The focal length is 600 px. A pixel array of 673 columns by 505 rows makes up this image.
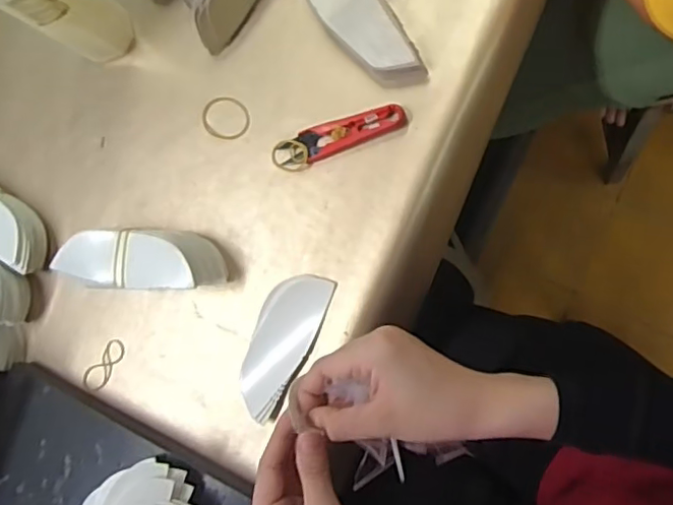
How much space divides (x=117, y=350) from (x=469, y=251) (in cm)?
69.7

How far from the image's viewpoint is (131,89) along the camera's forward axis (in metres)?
0.59

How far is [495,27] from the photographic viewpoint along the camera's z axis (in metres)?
0.49

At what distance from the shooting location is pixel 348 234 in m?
0.52

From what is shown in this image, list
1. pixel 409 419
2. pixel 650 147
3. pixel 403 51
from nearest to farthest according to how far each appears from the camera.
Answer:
1. pixel 409 419
2. pixel 403 51
3. pixel 650 147

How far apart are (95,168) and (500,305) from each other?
30.59 inches

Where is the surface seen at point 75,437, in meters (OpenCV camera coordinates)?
(-0.229, 0.165, 0.564)

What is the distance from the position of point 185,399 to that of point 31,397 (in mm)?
142

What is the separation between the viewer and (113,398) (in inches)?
22.81

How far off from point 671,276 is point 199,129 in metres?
0.90

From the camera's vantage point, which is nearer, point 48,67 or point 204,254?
point 204,254

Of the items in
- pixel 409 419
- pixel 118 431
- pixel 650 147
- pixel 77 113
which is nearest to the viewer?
pixel 409 419

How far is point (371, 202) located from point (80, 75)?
310 mm

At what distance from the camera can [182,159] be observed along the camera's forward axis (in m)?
0.57

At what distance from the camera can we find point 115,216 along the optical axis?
59.1 cm

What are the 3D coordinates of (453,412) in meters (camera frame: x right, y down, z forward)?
(0.074, 0.099, 0.364)

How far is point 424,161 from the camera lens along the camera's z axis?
0.51m

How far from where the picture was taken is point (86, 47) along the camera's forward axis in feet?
1.90

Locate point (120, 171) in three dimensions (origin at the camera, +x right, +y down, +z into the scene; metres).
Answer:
(-0.199, -0.076, 0.590)

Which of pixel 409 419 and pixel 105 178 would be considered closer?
pixel 409 419

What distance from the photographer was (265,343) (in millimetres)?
532

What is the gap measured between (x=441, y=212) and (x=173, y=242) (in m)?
0.23

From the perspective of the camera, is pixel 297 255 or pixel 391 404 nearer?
pixel 391 404
